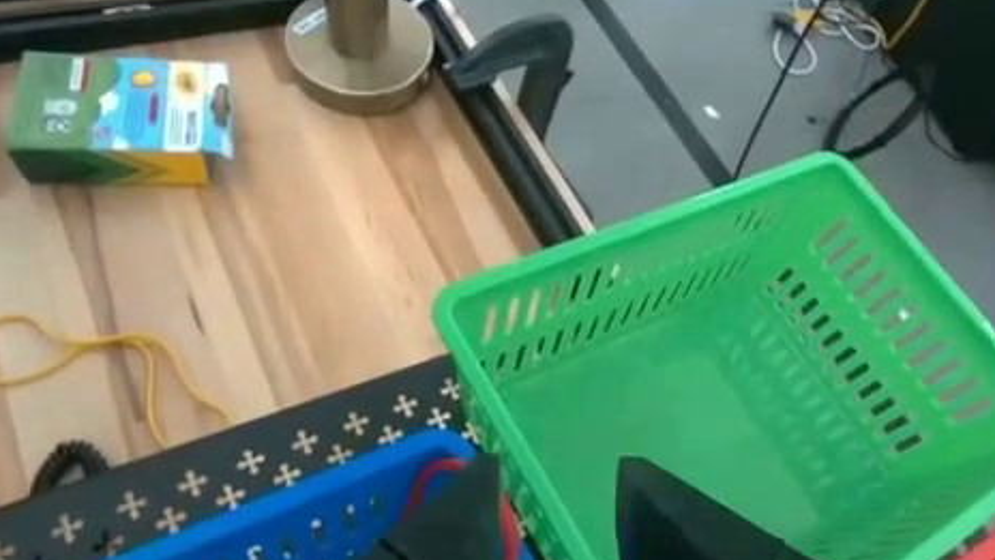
* **camera depth of the small green printed cardboard box at pixel column 121, row 121:** 380 millimetres
* **forward TCP travel left to the green basket at pixel column 747, row 340:** 147 millimetres
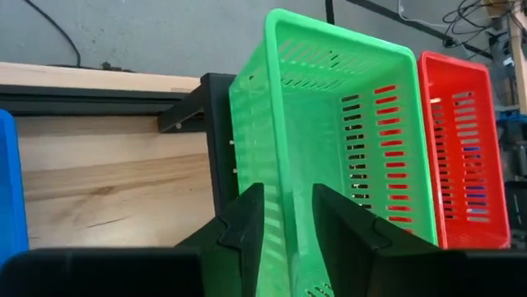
* **camera depth of the green basket at pixel column 328, row 130:** 197 millimetres
* **forward TCP travel left to the blue basket at pixel column 13, row 227:** 35 millimetres
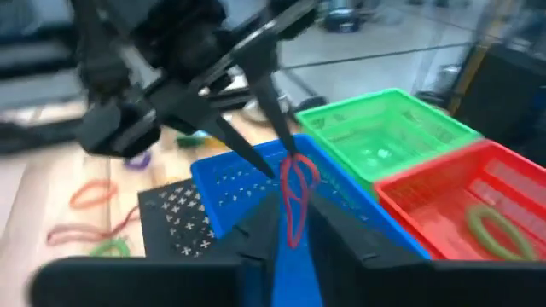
* **camera depth of the red basket at pixel column 482, row 175:** 272 millimetres
* **forward TCP travel left to the blue basket at pixel column 234, row 186:** 132 millimetres
